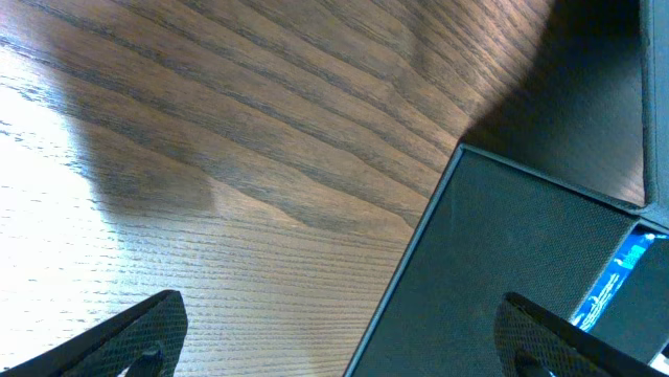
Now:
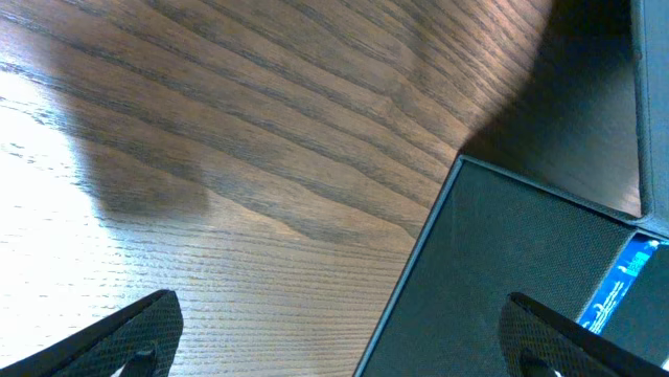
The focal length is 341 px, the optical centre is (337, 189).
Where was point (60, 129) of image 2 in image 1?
[49, 106]
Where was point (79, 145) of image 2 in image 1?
[70, 123]
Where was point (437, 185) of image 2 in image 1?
[437, 174]
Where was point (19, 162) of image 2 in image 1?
[6, 140]
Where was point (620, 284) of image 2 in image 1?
[615, 276]
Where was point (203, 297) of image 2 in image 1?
[198, 284]
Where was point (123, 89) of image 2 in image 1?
[116, 66]
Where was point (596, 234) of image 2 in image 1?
[597, 223]
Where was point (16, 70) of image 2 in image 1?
[1, 42]
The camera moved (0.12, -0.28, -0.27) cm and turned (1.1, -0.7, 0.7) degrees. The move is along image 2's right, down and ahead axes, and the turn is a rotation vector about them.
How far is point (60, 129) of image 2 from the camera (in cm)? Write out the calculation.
Match in image 1: (49, 106)
Lens distortion: small
With the camera's turn undone = (49, 106) rotated by (-1.1, 0.7, -0.7) degrees = (56, 117)
Shift in y = 117 - 129 = -12 px
Pixels from centre = 117 - 189 = -72 px
Depth = (focal length * move down - pixels from centre * move ahead) / shift = (341 * (-0.28) - (-72) * (-0.27)) / (-12) = (-95.48 - 19.44) / (-12) = -114.92 / (-12) = 9.6 cm
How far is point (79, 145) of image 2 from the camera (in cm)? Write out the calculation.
Match in image 1: (70, 123)
Lens distortion: small
With the camera's turn undone = (70, 123) rotated by (-1.1, 0.7, -0.7) degrees = (77, 134)
Shift in y = 134 - 145 = -11 px
Pixels from centre = 134 - 189 = -55 px
Depth = (focal length * move down - pixels from centre * move ahead) / shift = (341 * (-0.28) - (-55) * (-0.27)) / (-11) = (-95.48 - 14.85) / (-11) = -110.33 / (-11) = 10.0 cm
